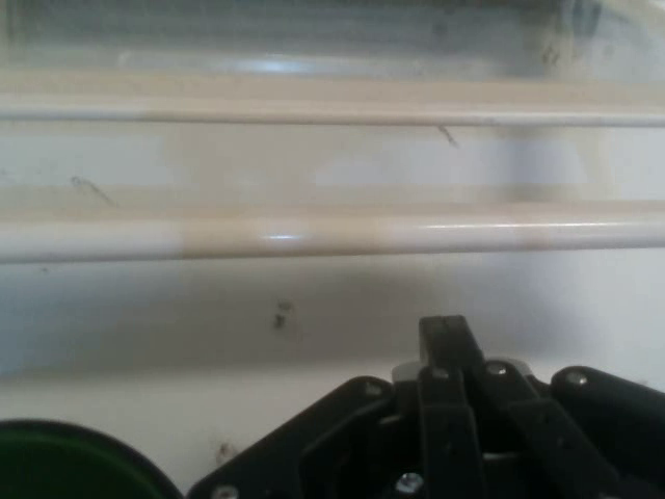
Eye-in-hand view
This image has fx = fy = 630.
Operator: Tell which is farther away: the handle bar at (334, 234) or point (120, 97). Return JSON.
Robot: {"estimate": "handle bar at (334, 234)"}
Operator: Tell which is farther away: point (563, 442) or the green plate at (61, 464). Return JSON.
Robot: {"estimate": "green plate at (61, 464)"}
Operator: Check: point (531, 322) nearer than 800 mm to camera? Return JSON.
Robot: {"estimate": true}
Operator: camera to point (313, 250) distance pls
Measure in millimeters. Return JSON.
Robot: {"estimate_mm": 220}
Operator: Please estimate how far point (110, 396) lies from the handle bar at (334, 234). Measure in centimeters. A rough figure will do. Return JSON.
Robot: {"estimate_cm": 16}
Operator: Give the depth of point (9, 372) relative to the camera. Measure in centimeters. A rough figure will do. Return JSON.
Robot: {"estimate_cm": 30}
